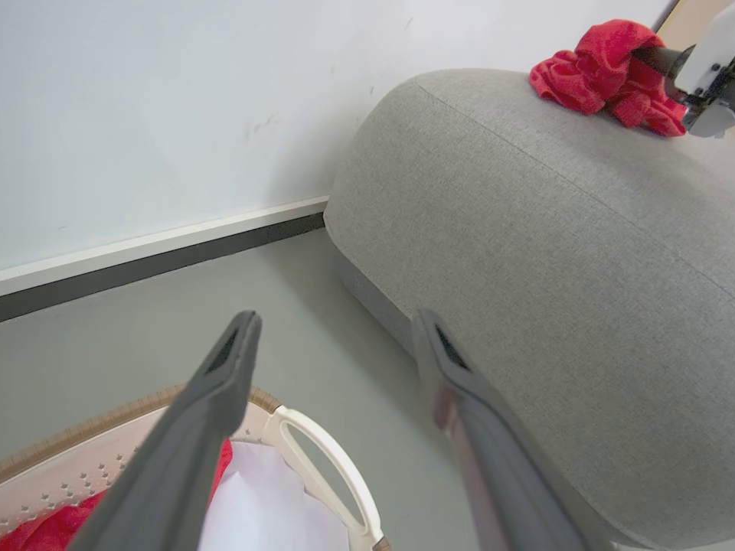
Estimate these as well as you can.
Can you tell if the dark baseboard at x=66, y=283 is closer to the camera than point x=592, y=243?
1: No 2: Yes
Answer: 1
Tell me how far into the scene point x=601, y=136 sits, measured from the camera.
1: 39.0 centimeters 2: 22.1 centimeters
Answer: 1
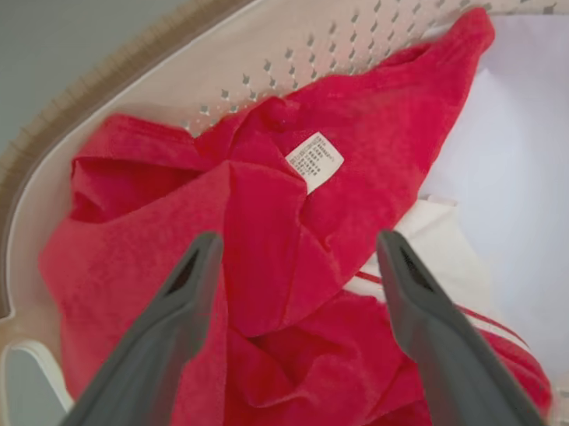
Tell me how far into the scene point x=362, y=192 sits, measured from the camera.
1: 18.9 centimeters 2: 8.6 centimeters
Answer: 1
